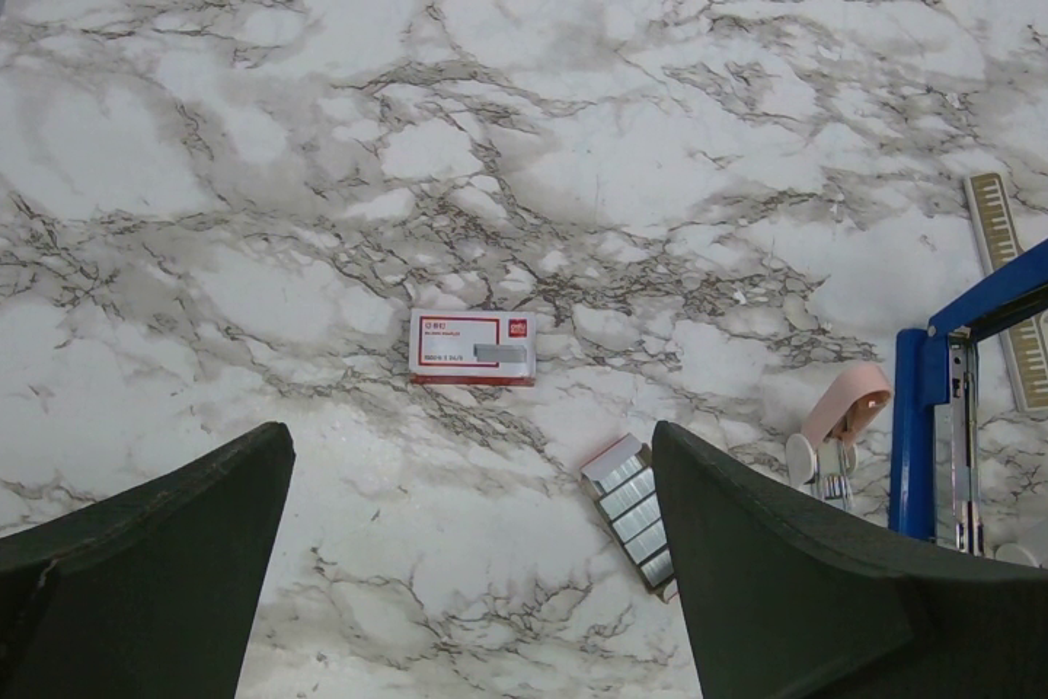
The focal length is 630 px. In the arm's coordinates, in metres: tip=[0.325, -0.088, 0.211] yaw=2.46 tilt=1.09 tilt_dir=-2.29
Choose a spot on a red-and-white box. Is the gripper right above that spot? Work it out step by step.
Red-and-white box: at (470, 347)
Going straight down, the gripper lands at: (455, 471)
Error right in the image ~ 0.007 m
Error up in the image ~ 0.065 m
Image right, in the arm's axes = (cos(yaw), sin(yaw)) = (cos(2.46), sin(2.46)) = (-0.777, 0.630)
Image up, in the arm's axes = (-sin(yaw), cos(yaw)) = (-0.630, -0.777)
Move = error right * image right + error up * image up = 0.007 * (-0.777, 0.630) + 0.065 * (-0.630, -0.777) = (-0.046, -0.046) m
Goal = tip + move = (0.325, -0.088) + (-0.046, -0.046) = (0.279, -0.134) m
Distance to move = sqrt((-0.046)**2 + (-0.046)**2) = 0.065 m
Lined up (within 0.02 m)? 0.065 >= 0.02, so no
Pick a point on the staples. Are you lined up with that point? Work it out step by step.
Staples: at (635, 503)
Going straight down, the gripper lands at: (455, 471)
Error right in the image ~ 0.097 m
Error up in the image ~ -0.017 m
Image right, in the arm's axes = (cos(yaw), sin(yaw)) = (cos(2.46), sin(2.46)) = (-0.777, 0.630)
Image up, in the arm's axes = (-sin(yaw), cos(yaw)) = (-0.630, -0.777)
Move = error right * image right + error up * image up = 0.097 * (-0.777, 0.630) + (-0.017) * (-0.630, -0.777) = (-0.065, 0.074) m
Goal = tip + move = (0.325, -0.088) + (-0.065, 0.074) = (0.260, -0.014) m
Distance to move = sqrt((-0.065)**2 + 0.074**2) = 0.098 m
Lined up (within 0.02 m)? 0.098 >= 0.02, so no
